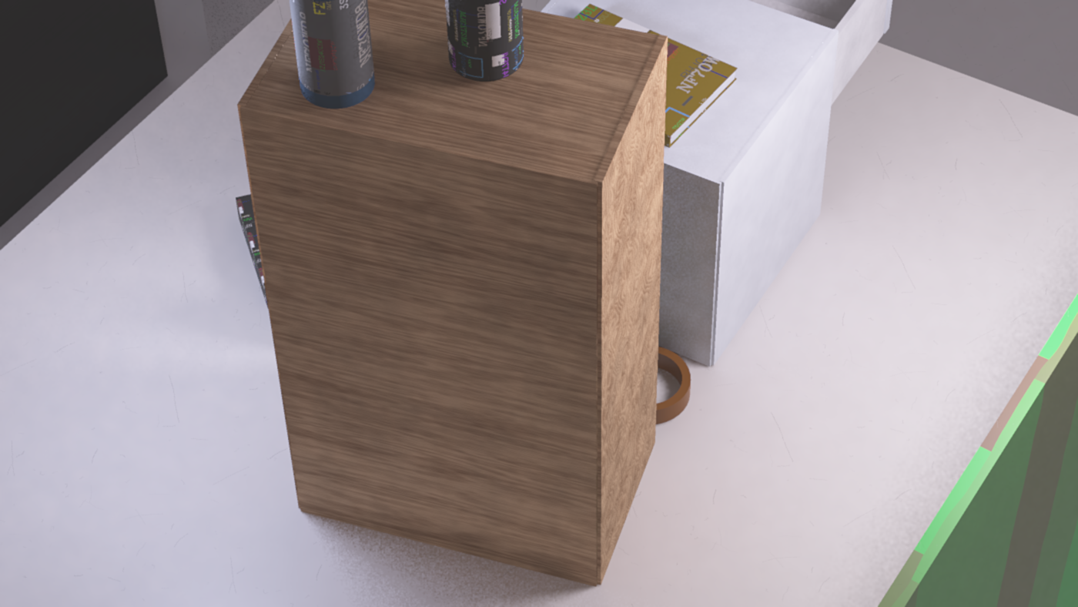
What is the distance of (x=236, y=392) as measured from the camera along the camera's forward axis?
98.34 inches

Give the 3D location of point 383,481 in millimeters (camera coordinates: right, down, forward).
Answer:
(-157, 180, 2298)

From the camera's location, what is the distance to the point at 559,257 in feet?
6.49

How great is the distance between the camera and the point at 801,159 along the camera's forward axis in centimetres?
252.0

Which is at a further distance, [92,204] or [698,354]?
[92,204]

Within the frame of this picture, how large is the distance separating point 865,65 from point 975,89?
0.456ft

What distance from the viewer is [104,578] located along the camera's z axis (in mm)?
2327

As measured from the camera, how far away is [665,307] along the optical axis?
8.142 feet

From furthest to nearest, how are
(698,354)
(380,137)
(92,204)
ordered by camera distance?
(92,204) > (698,354) > (380,137)

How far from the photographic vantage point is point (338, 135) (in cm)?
195.7

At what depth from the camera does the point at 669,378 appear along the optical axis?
2501 mm

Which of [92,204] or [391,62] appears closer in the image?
[391,62]

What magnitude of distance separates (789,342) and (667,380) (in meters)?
0.15

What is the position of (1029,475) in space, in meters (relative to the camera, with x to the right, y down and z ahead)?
(0.489, 0.172, 2.269)

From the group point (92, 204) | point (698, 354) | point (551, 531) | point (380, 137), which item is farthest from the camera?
point (92, 204)

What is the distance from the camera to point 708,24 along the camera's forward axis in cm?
247.9

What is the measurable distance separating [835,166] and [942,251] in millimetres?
183

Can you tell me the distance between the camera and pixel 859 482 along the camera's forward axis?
2.40 meters

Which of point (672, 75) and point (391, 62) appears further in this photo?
point (672, 75)

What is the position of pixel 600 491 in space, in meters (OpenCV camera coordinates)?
(0.059, 0.182, 2.201)

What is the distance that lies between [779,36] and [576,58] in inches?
20.14

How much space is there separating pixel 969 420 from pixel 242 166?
3.015 feet

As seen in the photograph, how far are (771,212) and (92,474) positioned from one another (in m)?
0.79
